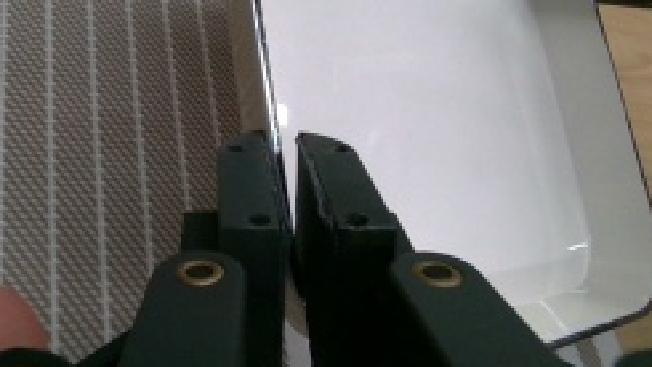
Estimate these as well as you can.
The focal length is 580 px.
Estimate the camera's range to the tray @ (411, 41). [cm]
Approx. 17.3 cm.
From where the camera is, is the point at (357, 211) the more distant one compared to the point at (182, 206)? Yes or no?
No.
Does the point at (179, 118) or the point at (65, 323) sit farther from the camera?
The point at (179, 118).
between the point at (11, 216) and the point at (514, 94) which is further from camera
The point at (514, 94).
